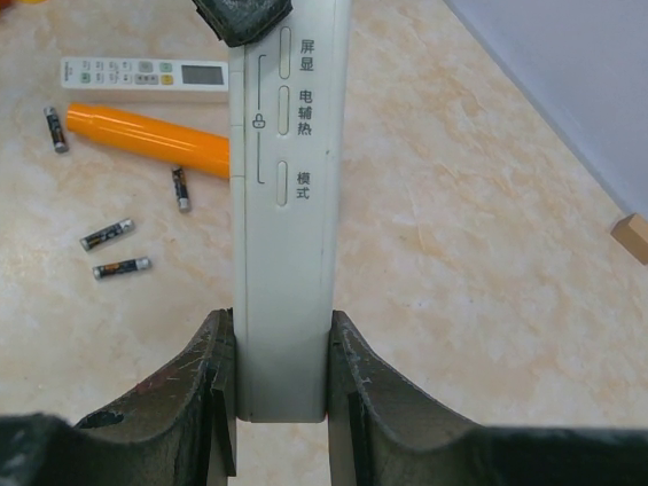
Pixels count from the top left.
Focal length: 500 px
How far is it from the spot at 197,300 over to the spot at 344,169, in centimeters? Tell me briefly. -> The distance of the spot at 197,300 from the spot at 344,169 is about 19.4 cm.
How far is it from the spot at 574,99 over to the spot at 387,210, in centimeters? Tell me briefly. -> The distance of the spot at 574,99 from the spot at 387,210 is about 29.2 cm.
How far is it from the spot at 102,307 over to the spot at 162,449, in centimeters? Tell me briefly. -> The distance of the spot at 102,307 from the spot at 162,449 is about 35.5 cm.
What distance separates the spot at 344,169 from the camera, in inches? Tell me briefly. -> The depth of the spot at 344,169 is 19.3 in.
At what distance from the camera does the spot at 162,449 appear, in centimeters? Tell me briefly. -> From where the picture was taken, the spot at 162,449 is about 5.3 cm away.
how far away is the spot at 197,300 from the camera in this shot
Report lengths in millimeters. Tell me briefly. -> From the viewpoint of this photo, the spot at 197,300 is 396 mm away.
